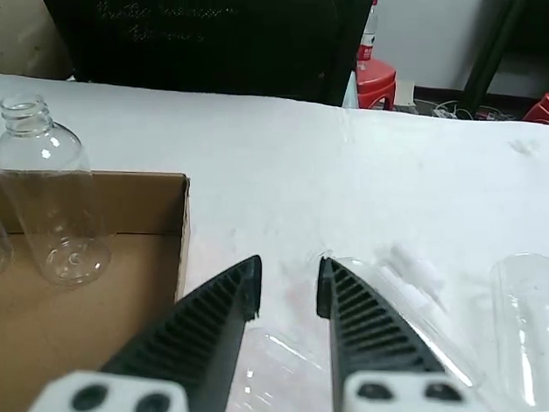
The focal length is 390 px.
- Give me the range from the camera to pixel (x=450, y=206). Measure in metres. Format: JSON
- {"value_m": 0.330}
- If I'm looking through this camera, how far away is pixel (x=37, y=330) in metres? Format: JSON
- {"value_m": 0.226}
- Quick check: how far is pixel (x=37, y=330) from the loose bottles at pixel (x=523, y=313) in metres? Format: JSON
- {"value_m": 0.300}
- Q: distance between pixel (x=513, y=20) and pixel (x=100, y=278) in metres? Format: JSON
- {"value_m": 2.207}
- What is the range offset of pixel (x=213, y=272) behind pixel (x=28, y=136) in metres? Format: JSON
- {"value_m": 0.057}
